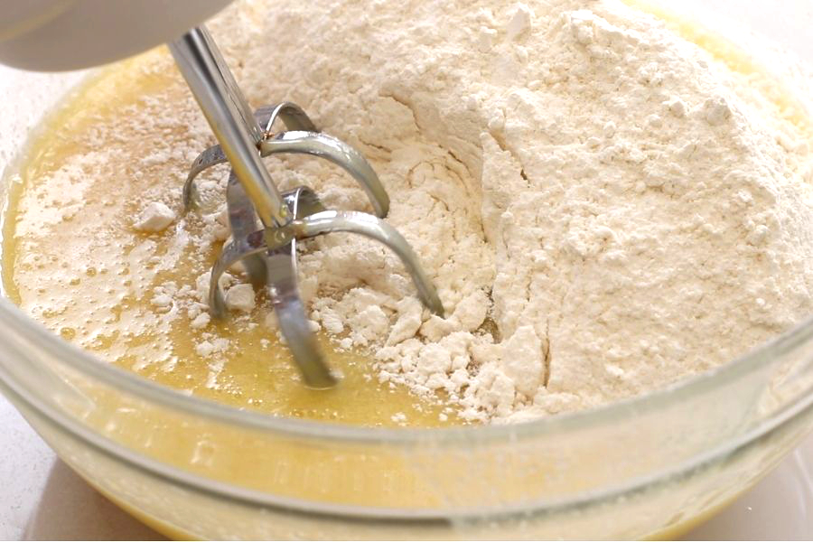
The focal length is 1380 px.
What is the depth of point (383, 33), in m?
0.415
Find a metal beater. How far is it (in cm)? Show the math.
Pixel: (275, 205)
Edge pixels: (194, 29), (335, 381)
Apparent size = √((335 − 194)² + (381 − 29)²) = 379 px
Actual size ≈ 10.2 cm
Depth = focal length × actual size ÷ apparent size = 1380 × 10.2 ÷ 379 = 37.1 cm
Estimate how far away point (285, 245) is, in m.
0.370
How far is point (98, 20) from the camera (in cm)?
29.9
